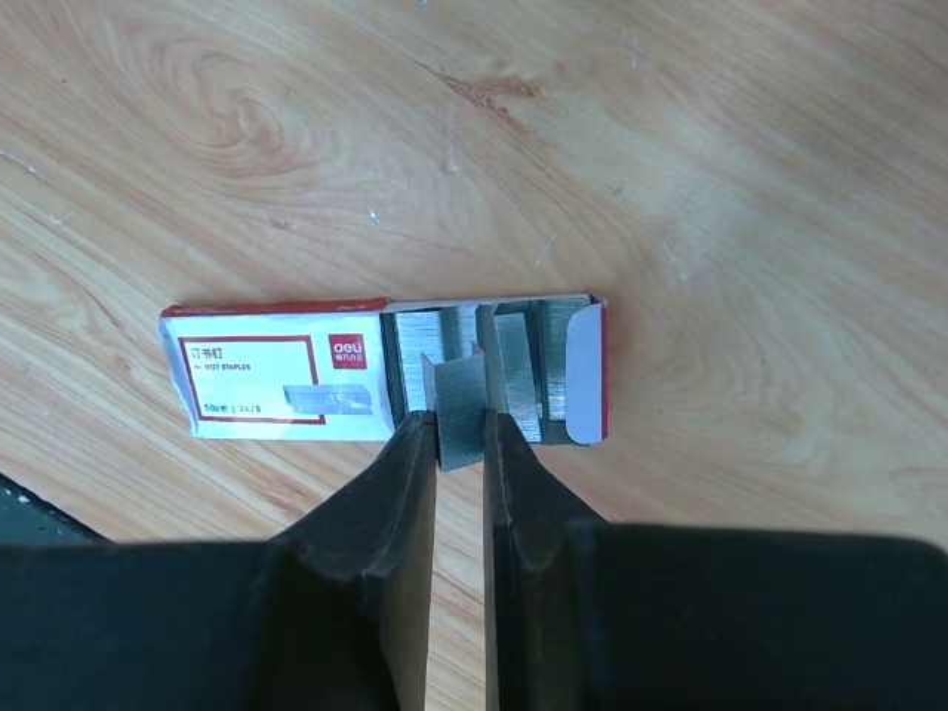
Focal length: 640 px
Q: How far forward is the staple box located at (279,371), measured from the fingertips along where the gripper points?
a: 2.7 cm b: 1.4 cm c: 5.4 cm
A: a
Q: how far left-right is the staple box located at (279,371) relative to the hand
a: left: 4.9 cm b: right: 4.9 cm
A: a
